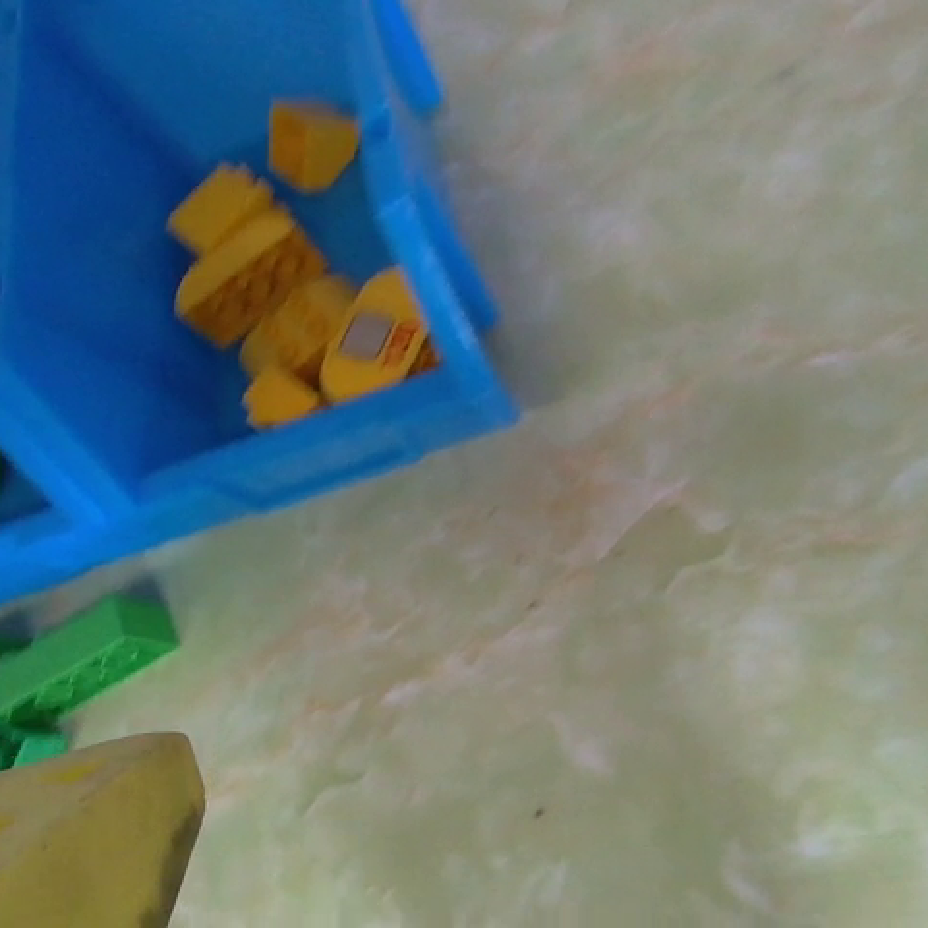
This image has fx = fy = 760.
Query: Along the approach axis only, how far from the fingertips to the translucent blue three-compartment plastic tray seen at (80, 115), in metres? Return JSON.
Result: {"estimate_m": 0.278}
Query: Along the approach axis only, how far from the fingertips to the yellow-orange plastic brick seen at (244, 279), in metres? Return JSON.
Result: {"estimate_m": 0.270}
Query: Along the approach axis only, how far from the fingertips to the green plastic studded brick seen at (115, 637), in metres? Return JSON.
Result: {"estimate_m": 0.163}
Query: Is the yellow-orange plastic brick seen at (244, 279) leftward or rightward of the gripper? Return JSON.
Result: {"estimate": "left"}
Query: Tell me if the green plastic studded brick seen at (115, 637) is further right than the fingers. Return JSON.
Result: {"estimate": false}
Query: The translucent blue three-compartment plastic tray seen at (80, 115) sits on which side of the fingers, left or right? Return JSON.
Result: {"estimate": "left"}
